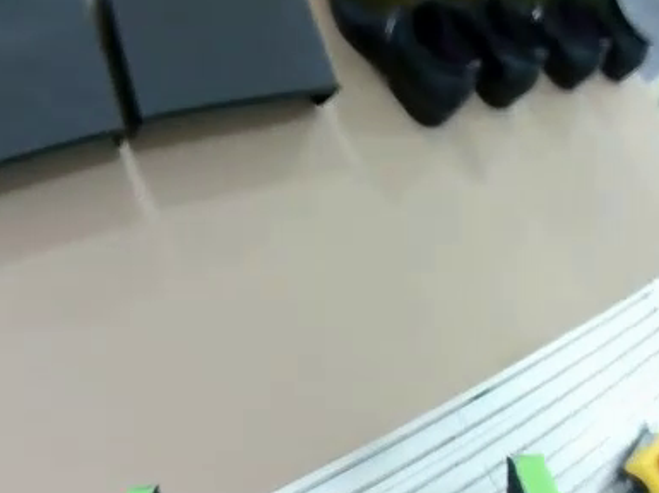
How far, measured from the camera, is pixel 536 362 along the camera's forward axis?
825 mm

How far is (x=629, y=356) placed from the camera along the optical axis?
2.932 feet

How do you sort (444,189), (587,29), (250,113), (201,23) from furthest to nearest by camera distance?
(587,29) → (444,189) → (250,113) → (201,23)

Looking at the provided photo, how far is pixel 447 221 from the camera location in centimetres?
69.3

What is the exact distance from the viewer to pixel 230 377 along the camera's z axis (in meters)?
0.529

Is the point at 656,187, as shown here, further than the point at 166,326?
Yes

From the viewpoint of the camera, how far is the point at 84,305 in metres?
0.512

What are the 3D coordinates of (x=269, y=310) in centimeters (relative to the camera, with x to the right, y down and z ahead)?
(-5.5, 5.9, 57.1)

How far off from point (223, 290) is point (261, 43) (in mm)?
255

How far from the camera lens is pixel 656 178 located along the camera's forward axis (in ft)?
2.927

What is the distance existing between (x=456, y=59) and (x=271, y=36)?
23.2 centimetres

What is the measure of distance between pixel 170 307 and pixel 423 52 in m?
0.405

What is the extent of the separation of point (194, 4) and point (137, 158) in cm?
16.7

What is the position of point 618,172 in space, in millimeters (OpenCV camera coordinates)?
(430, -118, 859)

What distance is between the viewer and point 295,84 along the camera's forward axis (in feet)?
2.039

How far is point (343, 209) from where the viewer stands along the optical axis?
65.0cm

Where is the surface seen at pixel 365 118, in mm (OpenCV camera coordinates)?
(42, -149, 717)

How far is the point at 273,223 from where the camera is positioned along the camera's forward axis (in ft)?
2.012

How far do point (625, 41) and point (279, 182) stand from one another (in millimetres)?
654

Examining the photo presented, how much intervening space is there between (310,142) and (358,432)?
312 mm

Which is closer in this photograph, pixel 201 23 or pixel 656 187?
pixel 201 23

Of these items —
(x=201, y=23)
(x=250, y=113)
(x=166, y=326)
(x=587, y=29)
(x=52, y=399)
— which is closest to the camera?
(x=52, y=399)

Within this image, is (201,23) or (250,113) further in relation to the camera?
(250,113)
